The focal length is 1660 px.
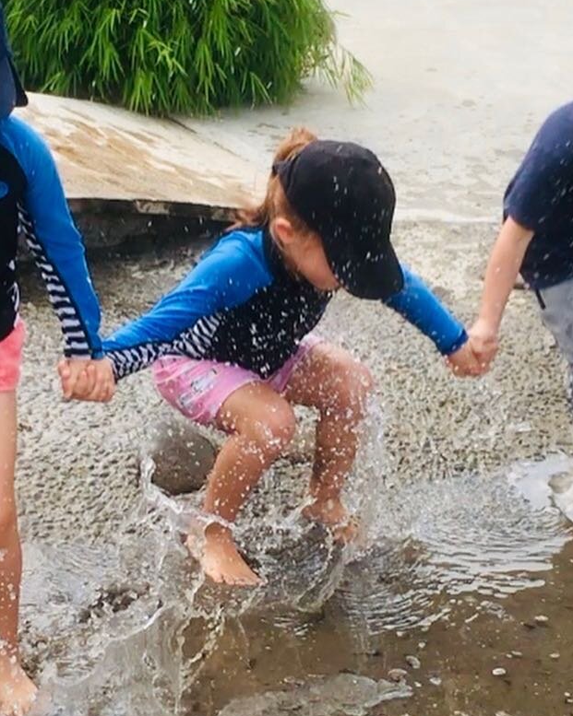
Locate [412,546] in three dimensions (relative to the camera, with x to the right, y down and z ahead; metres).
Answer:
(0.29, 0.43, 3.76)

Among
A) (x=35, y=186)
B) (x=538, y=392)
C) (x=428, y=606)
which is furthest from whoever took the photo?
(x=538, y=392)

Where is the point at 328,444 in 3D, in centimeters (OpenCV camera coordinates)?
(9, 19, 364)

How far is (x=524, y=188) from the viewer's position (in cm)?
363

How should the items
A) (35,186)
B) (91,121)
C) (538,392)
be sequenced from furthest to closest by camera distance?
(91,121)
(538,392)
(35,186)

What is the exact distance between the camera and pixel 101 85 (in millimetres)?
6202

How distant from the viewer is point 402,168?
590cm

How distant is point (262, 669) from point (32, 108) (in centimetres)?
283

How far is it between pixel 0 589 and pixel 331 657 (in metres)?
0.70

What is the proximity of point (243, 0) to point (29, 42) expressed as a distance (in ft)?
2.69

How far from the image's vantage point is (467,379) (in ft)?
14.3

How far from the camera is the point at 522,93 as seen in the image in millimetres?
6855

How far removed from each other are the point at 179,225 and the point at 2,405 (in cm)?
231

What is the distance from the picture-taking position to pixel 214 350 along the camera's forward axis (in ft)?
11.4

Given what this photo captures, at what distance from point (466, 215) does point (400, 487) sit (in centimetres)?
172

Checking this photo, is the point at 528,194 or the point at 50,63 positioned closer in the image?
the point at 528,194

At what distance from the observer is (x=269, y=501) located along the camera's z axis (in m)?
3.88

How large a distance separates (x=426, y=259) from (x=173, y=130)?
55.0 inches

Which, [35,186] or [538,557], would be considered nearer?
[35,186]

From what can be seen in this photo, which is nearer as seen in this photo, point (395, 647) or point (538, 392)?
point (395, 647)

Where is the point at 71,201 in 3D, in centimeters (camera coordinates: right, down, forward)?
(-63, -46, 482)

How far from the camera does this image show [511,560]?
3.71 metres

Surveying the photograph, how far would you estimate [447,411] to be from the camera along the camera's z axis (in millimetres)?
4349
